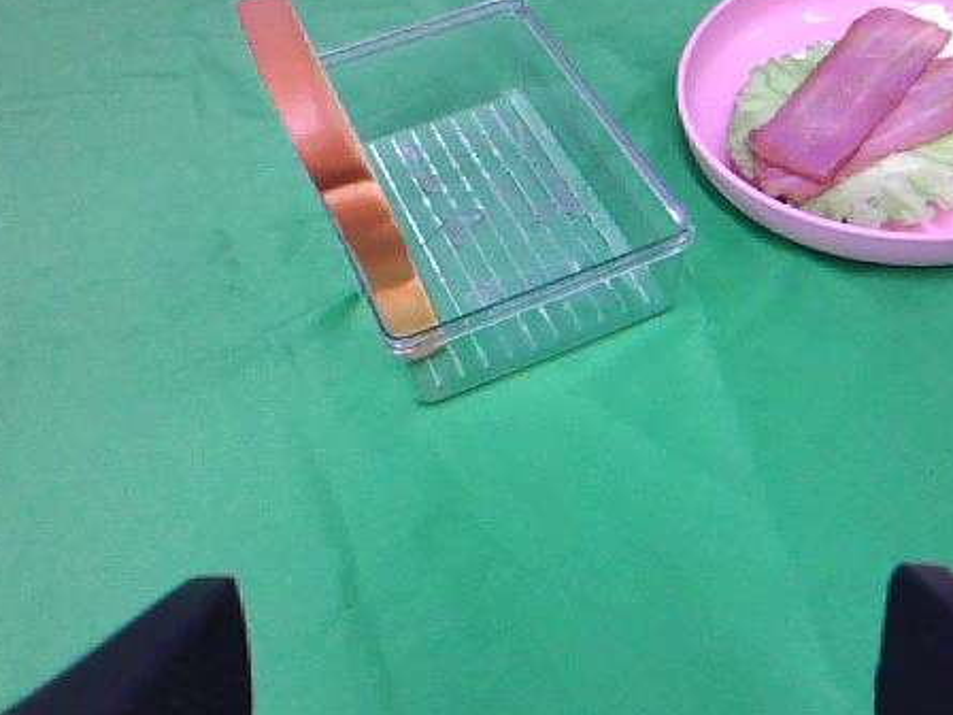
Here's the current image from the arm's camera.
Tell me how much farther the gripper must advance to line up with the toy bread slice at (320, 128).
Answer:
26.8 cm more.
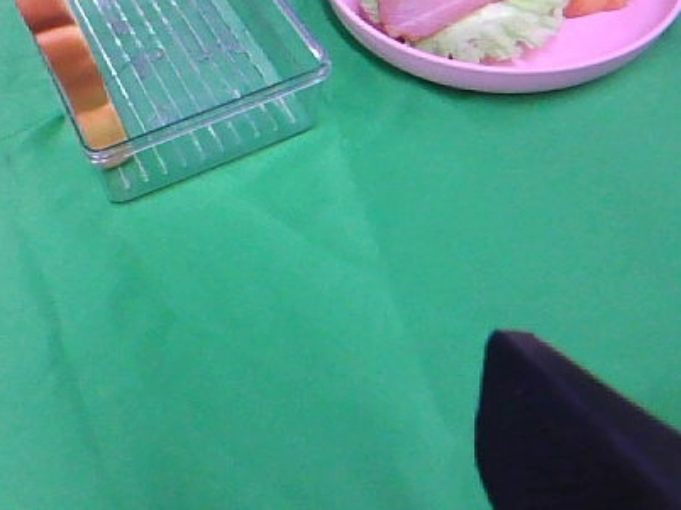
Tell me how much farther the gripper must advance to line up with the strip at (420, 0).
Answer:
36.6 cm more.
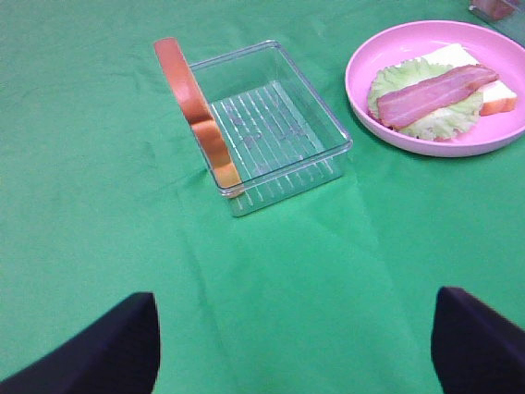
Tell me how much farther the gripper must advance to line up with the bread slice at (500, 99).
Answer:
38.4 cm more.
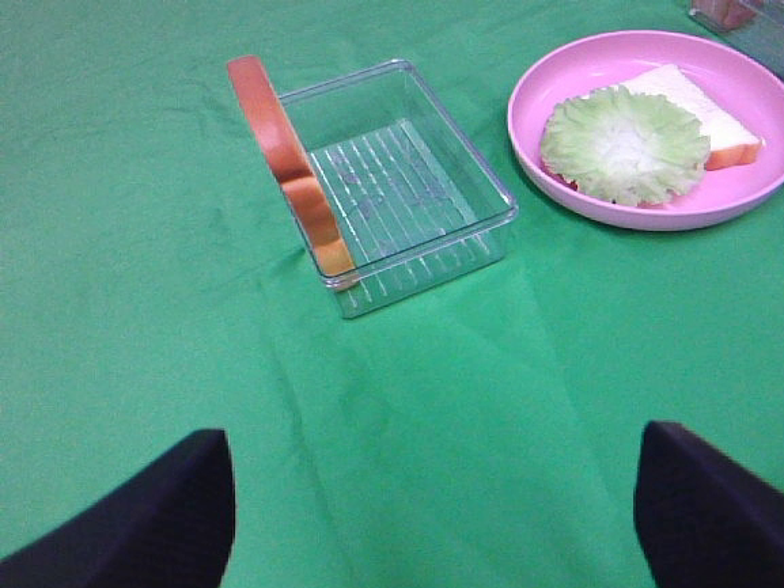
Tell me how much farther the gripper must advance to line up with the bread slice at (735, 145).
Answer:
38.5 cm more.
